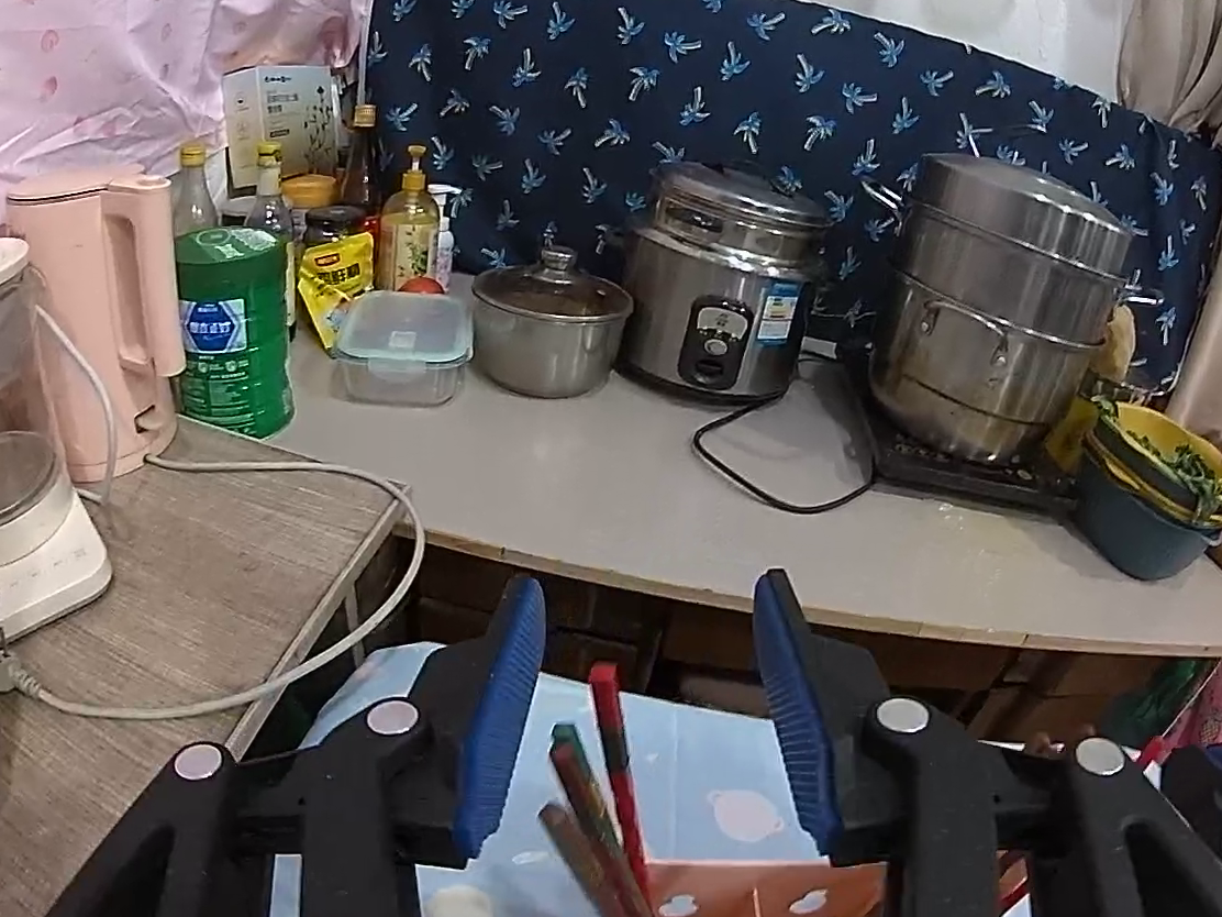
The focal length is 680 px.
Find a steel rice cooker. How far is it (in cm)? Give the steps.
Position in the image: (720, 280)
Edges: (627, 258), (810, 306)
Size in the image = √((810 − 627)² + (306 − 258)²) = 189 px
Real size ≈ 22.5 cm
Depth = focal length × real size / size in the image = 680 × 22.5 / 189 = 81.0 cm
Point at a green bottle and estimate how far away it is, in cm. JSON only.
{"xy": [232, 275], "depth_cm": 49.2}
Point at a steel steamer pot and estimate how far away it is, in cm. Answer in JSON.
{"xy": [1007, 265], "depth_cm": 61.1}
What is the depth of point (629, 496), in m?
0.626
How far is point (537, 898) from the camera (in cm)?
30.3
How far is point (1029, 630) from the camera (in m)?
0.530
